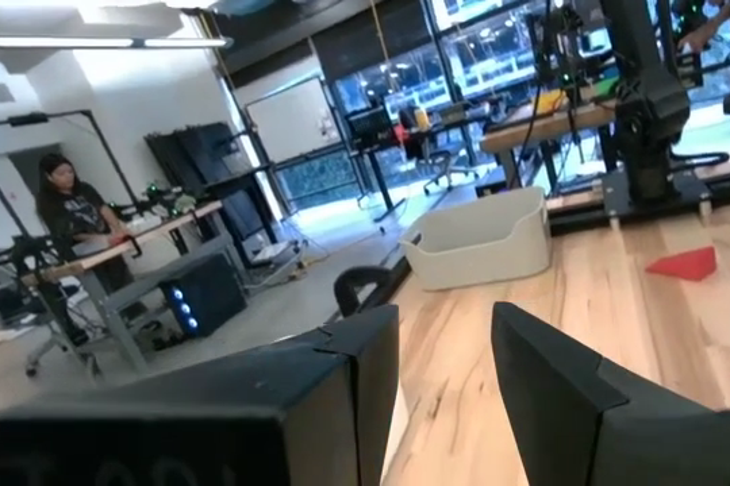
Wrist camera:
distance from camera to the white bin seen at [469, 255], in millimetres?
572 millimetres
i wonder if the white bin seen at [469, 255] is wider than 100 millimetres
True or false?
true
